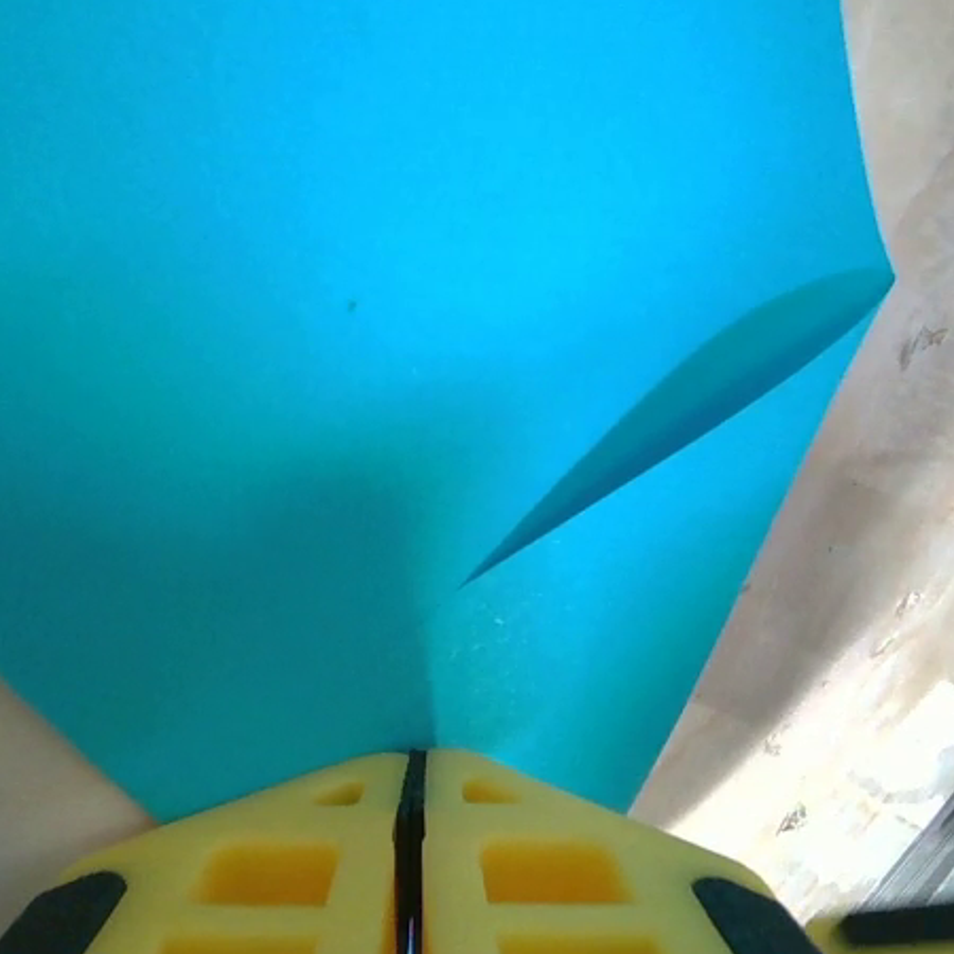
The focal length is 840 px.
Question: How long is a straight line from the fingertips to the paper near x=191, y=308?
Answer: Close to 6.1 cm.

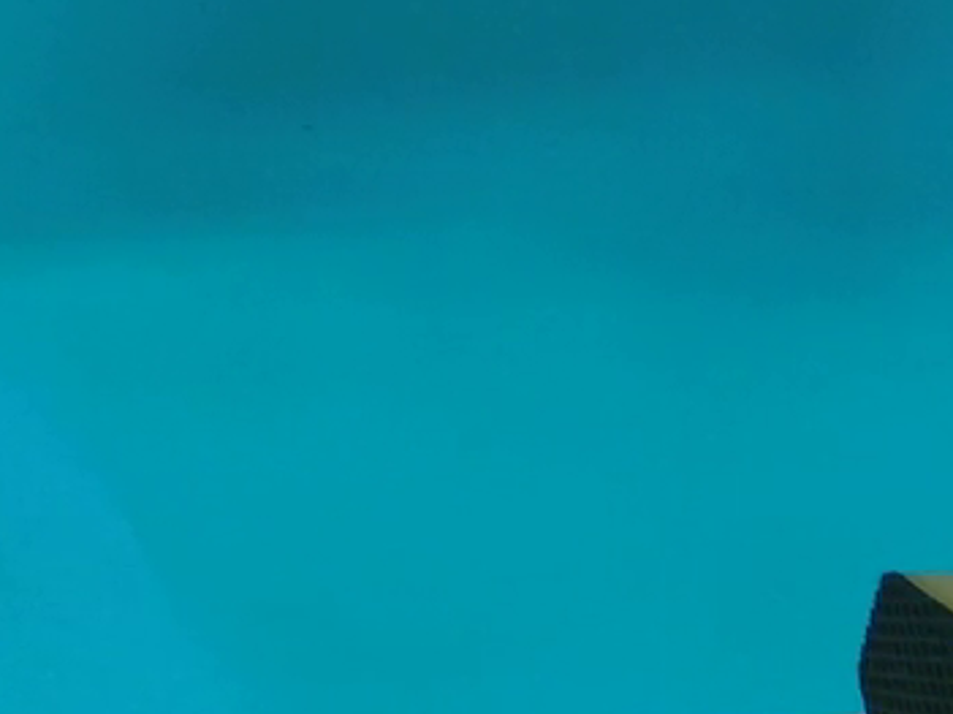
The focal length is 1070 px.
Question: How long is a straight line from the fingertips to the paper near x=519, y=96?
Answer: Close to 6.9 cm.

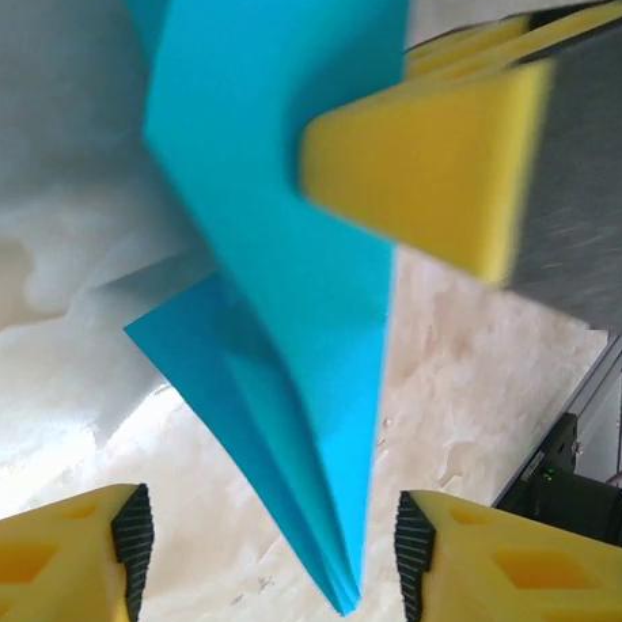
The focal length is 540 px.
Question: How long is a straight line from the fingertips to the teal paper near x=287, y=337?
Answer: Close to 3.3 cm.

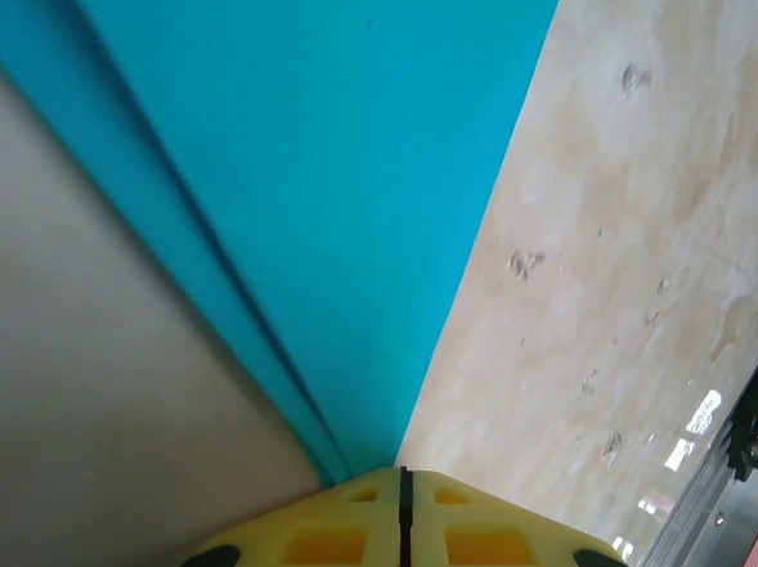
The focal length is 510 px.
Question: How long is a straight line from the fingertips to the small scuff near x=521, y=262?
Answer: Close to 5.1 cm.

